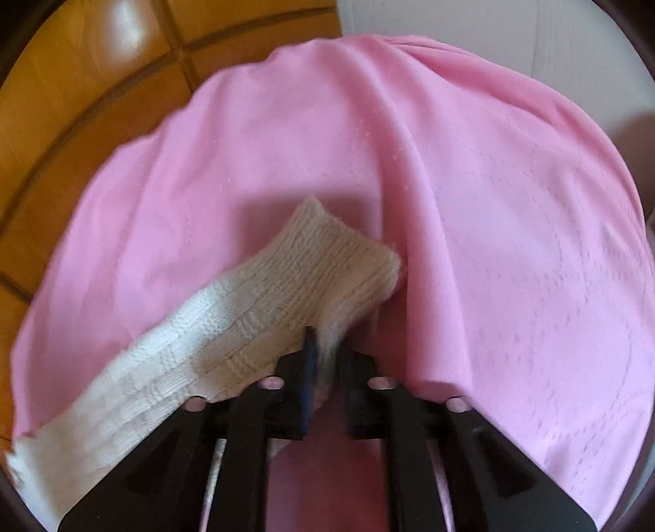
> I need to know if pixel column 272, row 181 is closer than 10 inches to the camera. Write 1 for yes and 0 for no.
1
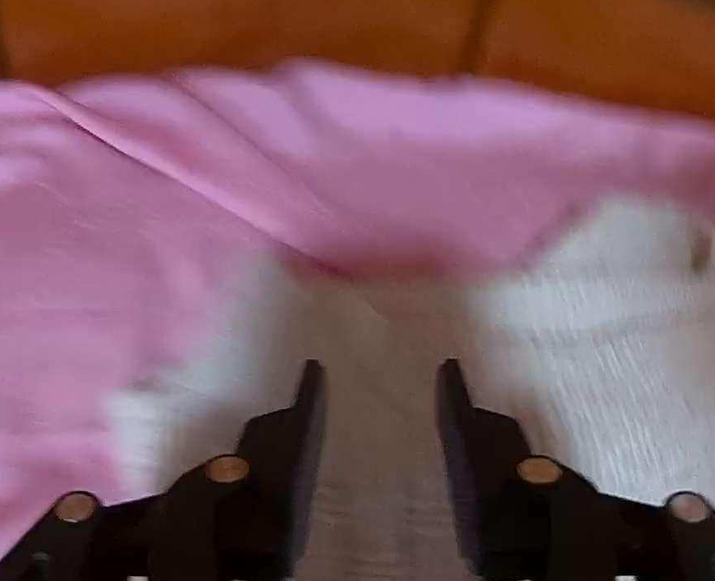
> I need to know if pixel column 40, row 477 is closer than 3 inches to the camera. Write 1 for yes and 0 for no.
0
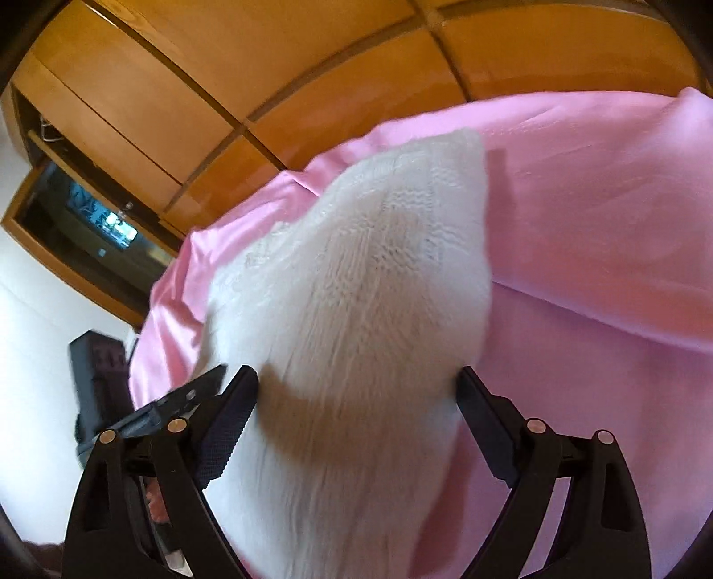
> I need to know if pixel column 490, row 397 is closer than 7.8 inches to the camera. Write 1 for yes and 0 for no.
1
